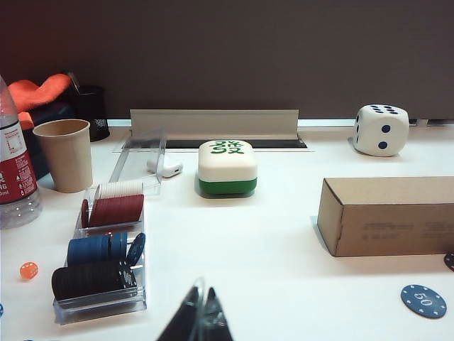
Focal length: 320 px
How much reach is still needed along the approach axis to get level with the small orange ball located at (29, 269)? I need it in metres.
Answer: 0.172 metres
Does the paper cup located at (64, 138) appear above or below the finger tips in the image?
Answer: above
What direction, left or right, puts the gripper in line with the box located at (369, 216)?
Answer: right
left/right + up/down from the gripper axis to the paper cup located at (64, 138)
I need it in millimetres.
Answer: 227 millimetres left, 98 millimetres down
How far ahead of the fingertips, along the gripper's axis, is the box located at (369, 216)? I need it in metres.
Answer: 0.212 metres
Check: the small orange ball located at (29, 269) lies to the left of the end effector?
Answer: yes
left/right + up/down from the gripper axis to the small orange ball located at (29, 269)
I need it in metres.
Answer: 0.199 metres left, 0.167 metres down
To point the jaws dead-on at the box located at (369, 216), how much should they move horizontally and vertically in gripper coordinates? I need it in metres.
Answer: 0.151 metres right, 0.127 metres down
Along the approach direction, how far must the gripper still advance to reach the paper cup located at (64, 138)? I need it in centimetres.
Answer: 34.6 centimetres
